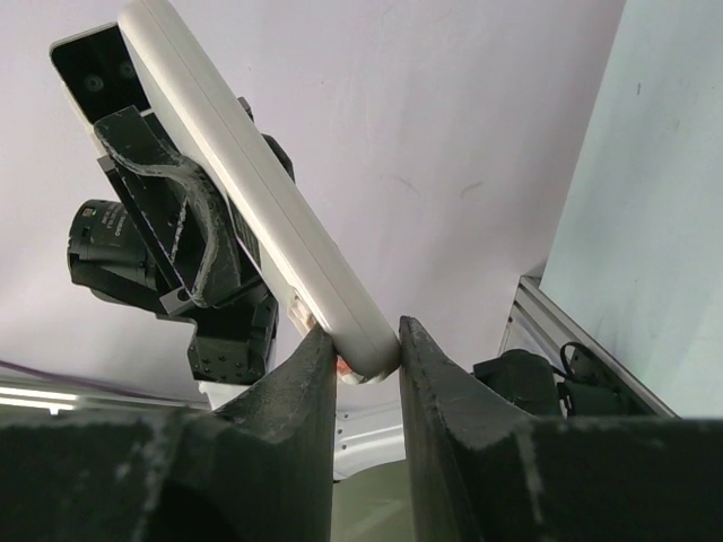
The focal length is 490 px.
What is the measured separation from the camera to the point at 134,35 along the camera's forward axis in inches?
5.54

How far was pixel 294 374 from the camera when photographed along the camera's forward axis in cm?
9.8

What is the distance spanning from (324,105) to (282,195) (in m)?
0.577

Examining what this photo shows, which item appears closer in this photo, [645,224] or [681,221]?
[681,221]

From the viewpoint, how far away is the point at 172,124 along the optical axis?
0.165 meters

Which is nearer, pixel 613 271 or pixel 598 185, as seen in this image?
pixel 613 271

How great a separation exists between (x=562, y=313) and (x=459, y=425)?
0.607 meters

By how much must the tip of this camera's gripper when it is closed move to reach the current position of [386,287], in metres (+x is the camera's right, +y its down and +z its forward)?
(0.037, 0.008, 0.617)

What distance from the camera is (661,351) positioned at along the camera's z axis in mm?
439

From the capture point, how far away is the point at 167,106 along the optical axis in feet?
0.491

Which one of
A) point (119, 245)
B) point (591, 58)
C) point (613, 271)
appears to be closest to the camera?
point (119, 245)

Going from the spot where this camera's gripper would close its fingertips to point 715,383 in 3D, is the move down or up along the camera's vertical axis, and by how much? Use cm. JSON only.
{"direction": "down", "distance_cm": 7.2}

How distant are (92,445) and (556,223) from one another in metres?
0.748

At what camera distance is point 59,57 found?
237 millimetres

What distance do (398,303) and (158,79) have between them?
65.6cm

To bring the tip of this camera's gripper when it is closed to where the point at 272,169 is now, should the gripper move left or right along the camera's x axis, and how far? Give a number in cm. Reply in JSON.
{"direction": "left", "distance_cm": 2.7}

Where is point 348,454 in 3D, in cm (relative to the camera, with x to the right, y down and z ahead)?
(-1.2, 17.9, 47.1)

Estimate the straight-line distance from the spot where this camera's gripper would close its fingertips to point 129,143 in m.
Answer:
0.147

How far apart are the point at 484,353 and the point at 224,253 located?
701mm

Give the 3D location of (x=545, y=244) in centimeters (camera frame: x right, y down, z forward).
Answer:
(28.6, -4.1, 75.0)

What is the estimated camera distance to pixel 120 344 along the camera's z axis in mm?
767

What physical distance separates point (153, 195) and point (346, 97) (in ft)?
1.622

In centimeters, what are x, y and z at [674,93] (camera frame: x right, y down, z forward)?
(31.1, -17.6, 47.1)

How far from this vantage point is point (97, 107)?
0.252 metres

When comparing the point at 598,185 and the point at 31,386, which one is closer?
the point at 598,185

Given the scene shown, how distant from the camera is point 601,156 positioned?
585mm

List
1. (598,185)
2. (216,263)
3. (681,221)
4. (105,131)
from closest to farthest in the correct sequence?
(216,263) < (105,131) < (681,221) < (598,185)
